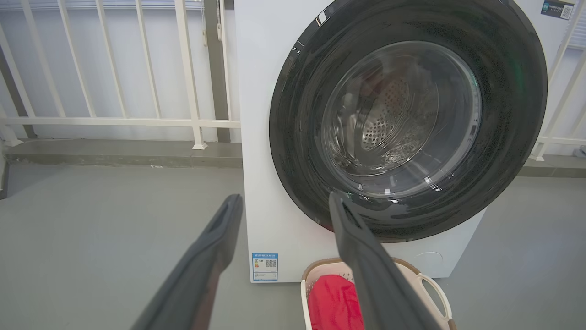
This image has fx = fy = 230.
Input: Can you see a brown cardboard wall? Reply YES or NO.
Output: NO.
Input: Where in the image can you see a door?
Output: (302, 137)
